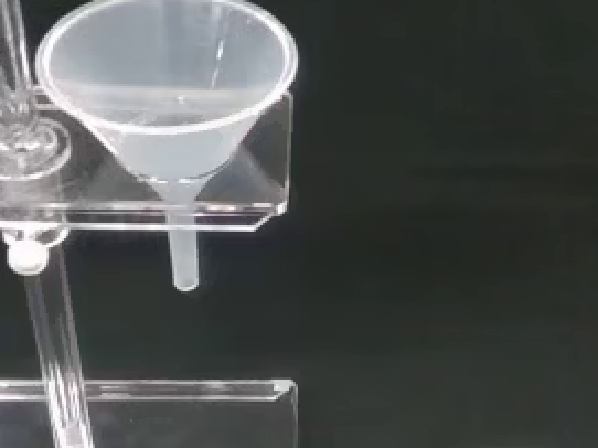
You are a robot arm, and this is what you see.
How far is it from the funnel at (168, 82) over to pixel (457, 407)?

23.4 centimetres

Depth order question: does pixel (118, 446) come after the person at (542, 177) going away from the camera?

Not in this picture

